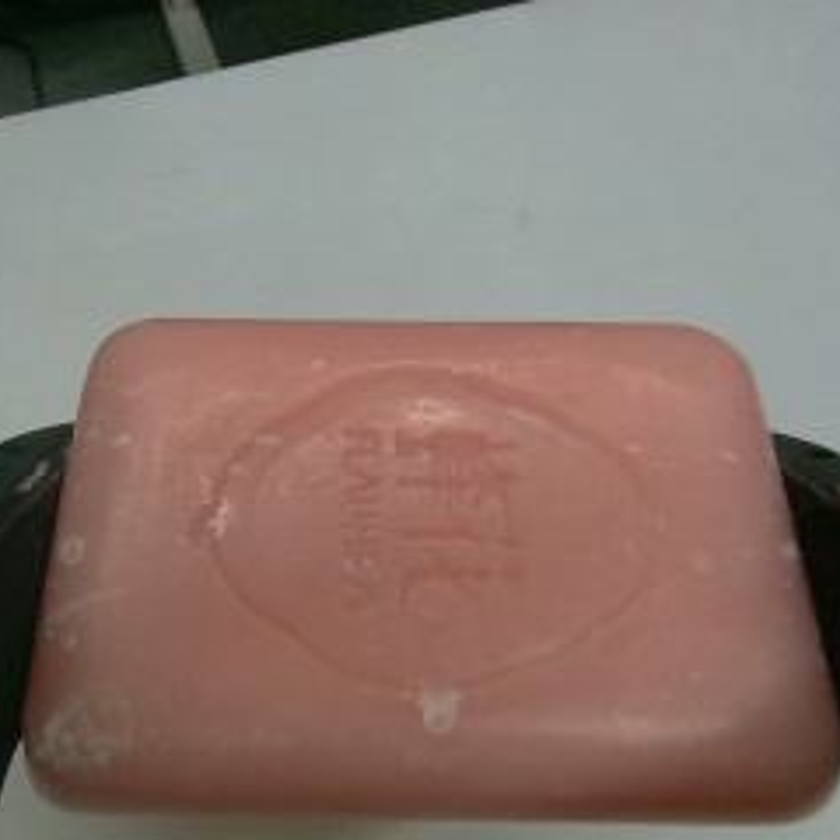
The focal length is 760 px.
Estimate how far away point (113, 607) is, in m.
0.071
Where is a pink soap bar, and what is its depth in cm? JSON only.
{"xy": [425, 579], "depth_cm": 7.1}
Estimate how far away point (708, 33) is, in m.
0.327
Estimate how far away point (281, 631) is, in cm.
7.0
